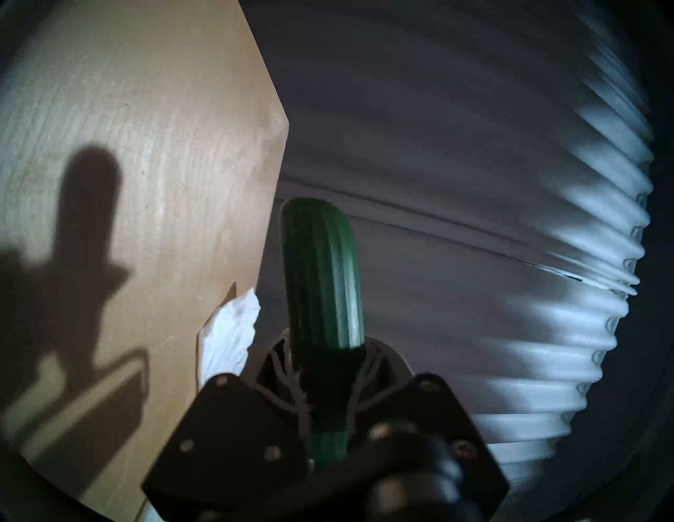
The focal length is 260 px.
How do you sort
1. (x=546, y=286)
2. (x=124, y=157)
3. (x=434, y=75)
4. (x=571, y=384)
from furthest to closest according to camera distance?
(x=571, y=384) → (x=546, y=286) → (x=434, y=75) → (x=124, y=157)

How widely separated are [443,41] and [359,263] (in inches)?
37.64

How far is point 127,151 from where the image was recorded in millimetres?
95

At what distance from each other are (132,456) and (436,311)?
1.164 m

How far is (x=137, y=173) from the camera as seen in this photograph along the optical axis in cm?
10.6

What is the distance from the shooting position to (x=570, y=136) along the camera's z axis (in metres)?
0.965

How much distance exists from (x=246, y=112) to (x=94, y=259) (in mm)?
183

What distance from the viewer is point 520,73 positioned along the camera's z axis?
2.932 feet

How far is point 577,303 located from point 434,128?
1.211 meters

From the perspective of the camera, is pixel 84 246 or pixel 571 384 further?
pixel 571 384

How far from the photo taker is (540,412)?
131.8 cm

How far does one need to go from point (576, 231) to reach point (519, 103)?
0.679m

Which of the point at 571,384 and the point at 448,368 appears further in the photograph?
the point at 571,384

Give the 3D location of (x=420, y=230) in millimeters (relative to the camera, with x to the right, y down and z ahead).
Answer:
(352, -119, 1020)

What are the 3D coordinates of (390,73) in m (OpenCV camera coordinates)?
(0.213, -0.698, 0.885)

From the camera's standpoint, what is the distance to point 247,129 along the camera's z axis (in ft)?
0.760

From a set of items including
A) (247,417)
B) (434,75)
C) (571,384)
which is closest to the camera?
(247,417)

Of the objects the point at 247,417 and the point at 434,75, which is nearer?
the point at 247,417

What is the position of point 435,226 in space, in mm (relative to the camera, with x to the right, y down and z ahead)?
(413, -134, 1020)

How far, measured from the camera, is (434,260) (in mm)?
1070

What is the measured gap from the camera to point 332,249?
0.302 feet

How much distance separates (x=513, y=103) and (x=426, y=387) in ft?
4.295

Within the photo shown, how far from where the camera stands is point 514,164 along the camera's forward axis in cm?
97.8
